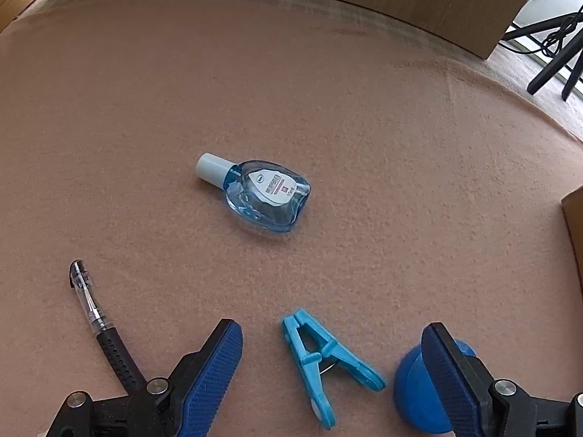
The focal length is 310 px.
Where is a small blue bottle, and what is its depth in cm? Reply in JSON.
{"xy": [266, 193], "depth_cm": 13.0}
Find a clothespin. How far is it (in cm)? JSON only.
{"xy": [299, 323], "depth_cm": 12.3}
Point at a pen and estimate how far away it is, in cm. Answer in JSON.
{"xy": [107, 337], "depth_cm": 9.6}
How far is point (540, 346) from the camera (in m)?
0.172
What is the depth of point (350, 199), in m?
0.162
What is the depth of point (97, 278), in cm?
10.9
